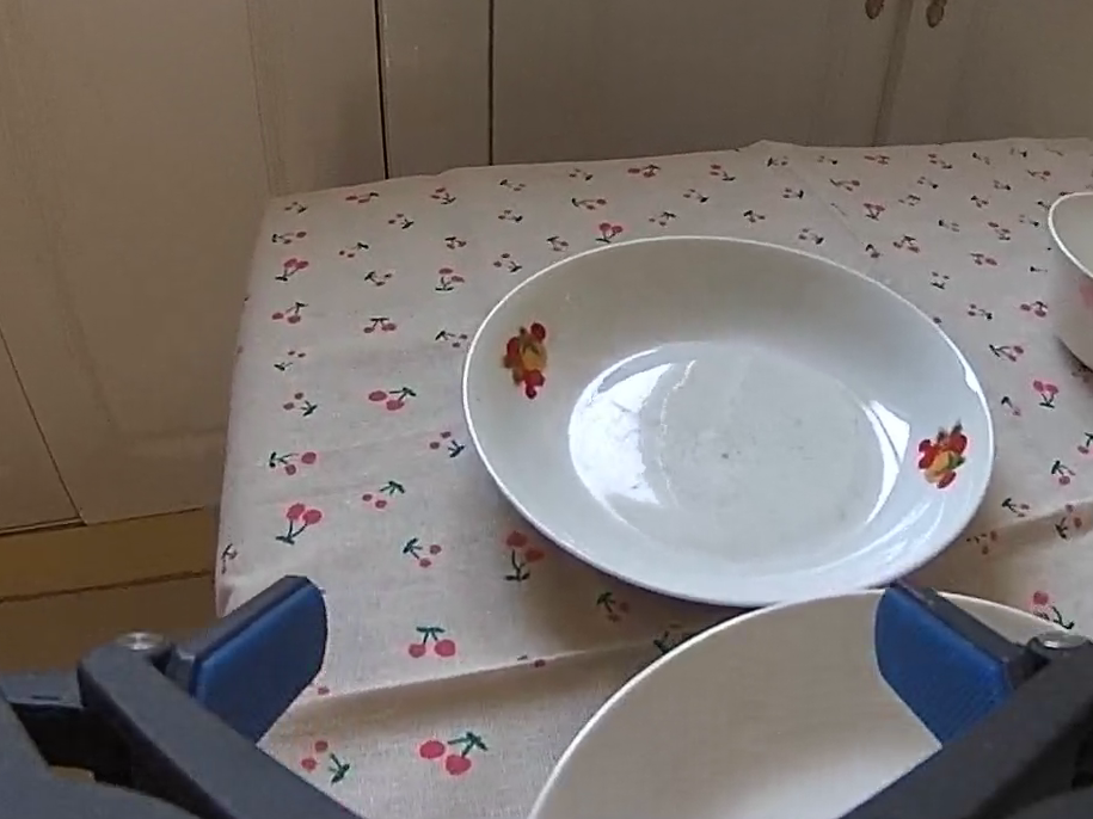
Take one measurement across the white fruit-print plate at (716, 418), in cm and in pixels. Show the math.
Real size ~ 17.4 cm
Opposite edges: (463, 384), (991, 459)
Size in pixels = sqrt((991 - 463)**2 + (459 - 384)**2) = 533 px
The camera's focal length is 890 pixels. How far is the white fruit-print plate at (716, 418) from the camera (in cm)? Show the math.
Distance from the camera = focal length * real size / size in pixels = 890 * 17.4 / 533 = 29.1 cm
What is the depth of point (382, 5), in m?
0.604
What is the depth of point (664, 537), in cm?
27.6
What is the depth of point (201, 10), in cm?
55.9
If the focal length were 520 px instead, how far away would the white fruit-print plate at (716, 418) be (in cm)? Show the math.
Distance from the camera = focal length * real size / size in pixels = 520 * 17.4 / 533 = 17.0 cm
